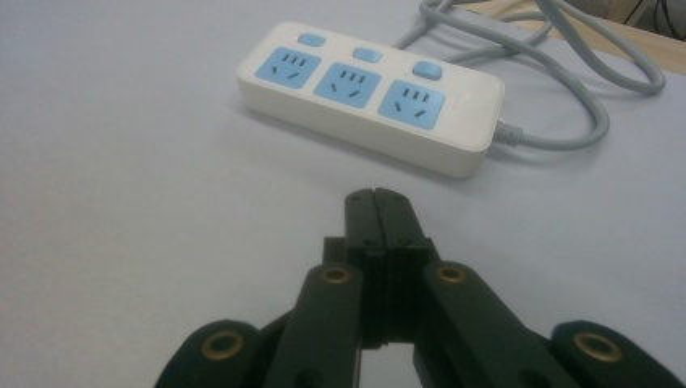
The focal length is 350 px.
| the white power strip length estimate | 165 millimetres. |
